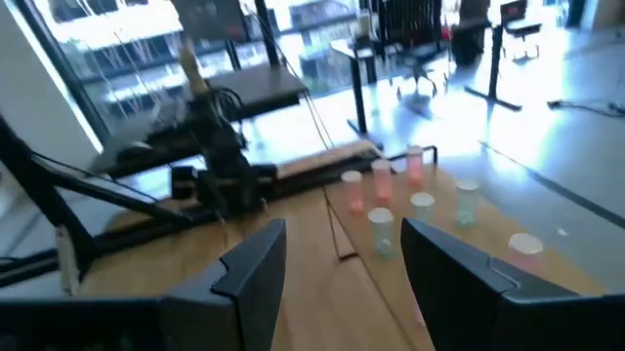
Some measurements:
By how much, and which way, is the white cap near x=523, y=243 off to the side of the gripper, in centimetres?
Should be 17.8 centimetres right.

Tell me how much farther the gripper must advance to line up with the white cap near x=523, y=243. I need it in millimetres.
I'd say 154 millimetres.

